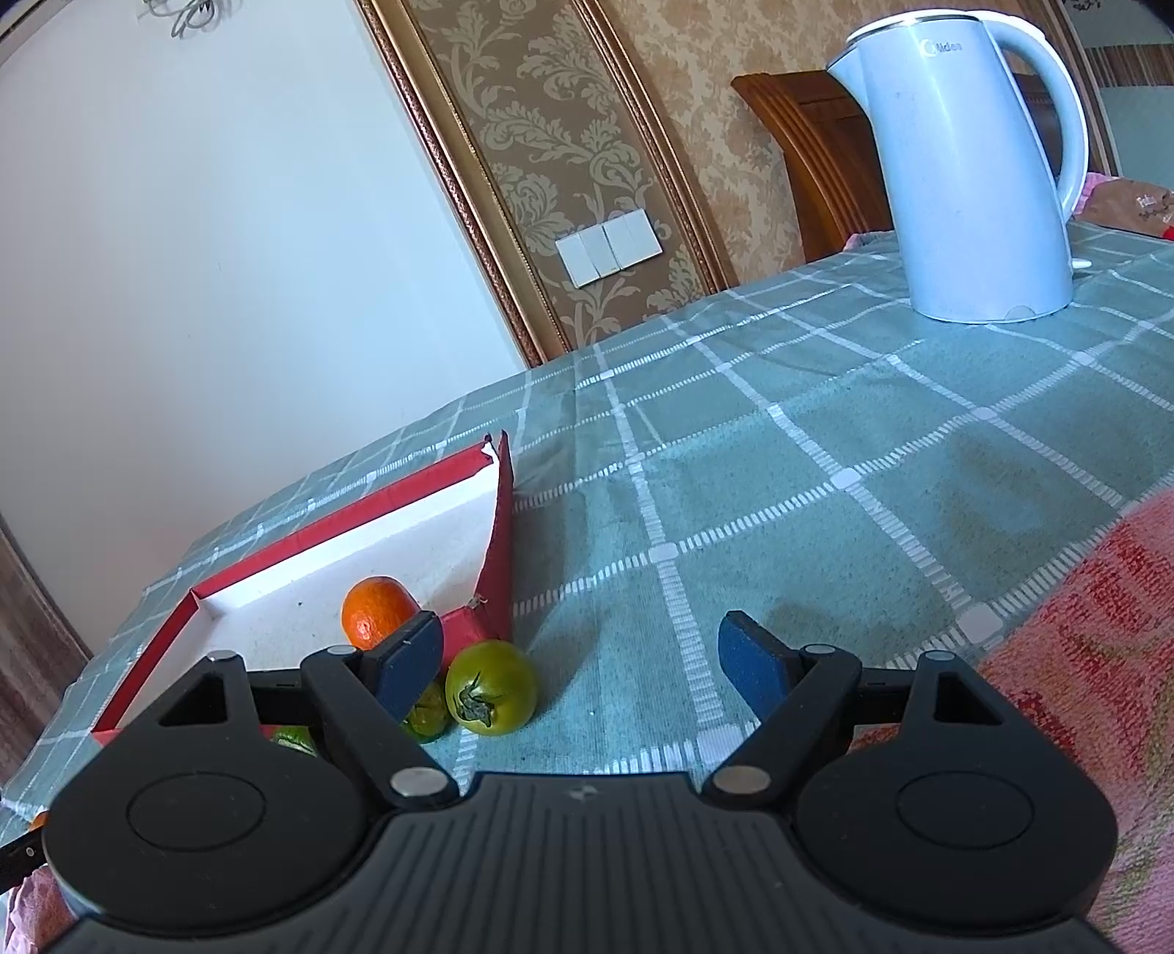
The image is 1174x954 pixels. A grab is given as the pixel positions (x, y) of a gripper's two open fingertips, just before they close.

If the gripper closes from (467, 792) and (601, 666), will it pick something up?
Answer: No

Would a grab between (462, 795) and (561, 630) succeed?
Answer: Yes

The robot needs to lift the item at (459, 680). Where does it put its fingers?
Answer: [[444, 751], [566, 661]]

